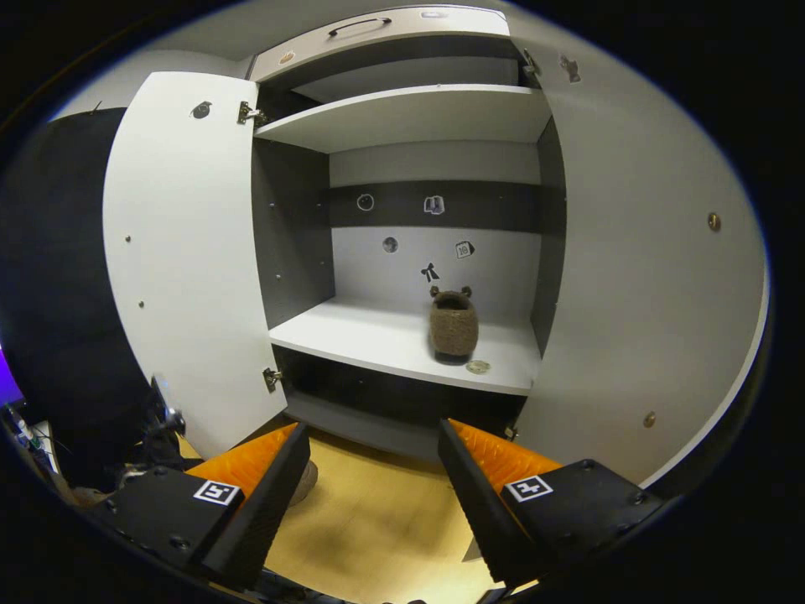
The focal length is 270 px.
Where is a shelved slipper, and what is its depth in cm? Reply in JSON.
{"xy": [454, 326], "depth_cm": 37.8}
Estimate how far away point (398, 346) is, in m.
0.449
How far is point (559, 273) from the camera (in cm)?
32.5
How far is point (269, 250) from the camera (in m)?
0.481
